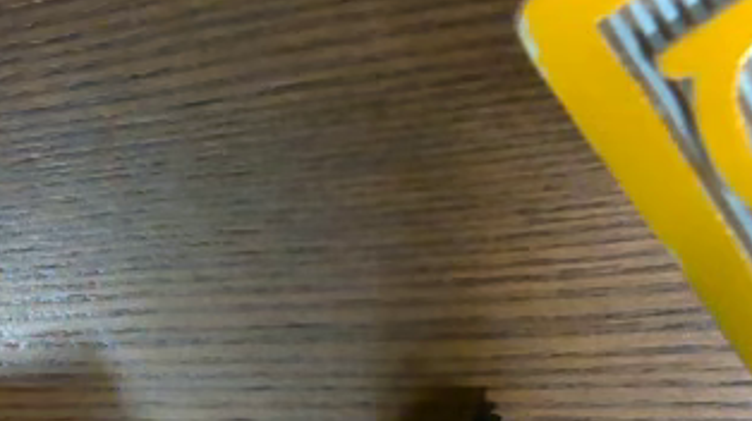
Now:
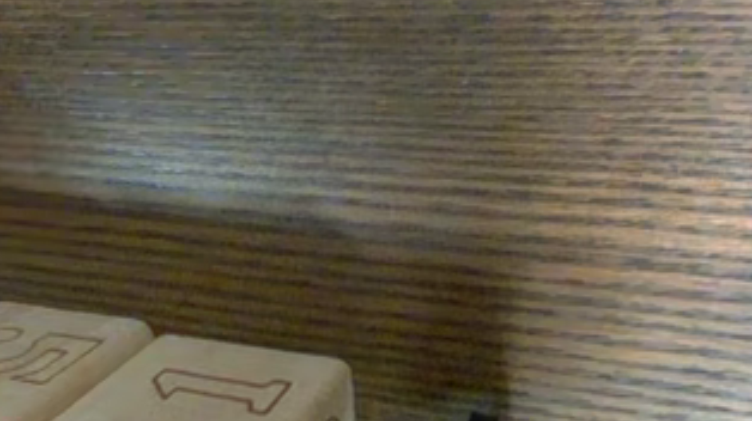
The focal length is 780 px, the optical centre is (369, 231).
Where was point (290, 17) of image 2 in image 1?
out of view
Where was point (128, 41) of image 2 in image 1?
out of view
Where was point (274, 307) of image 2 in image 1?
out of view
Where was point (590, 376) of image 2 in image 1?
out of view
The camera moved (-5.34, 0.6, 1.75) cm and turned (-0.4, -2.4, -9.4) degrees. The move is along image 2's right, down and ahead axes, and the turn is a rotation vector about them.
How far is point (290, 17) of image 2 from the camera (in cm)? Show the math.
Same point in image 1: out of view, so can't triangulate
Depth by eye ~ 9.0 cm
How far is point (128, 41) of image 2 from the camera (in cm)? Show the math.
Same point in image 1: out of view, so can't triangulate
Depth by eye ~ 9.8 cm
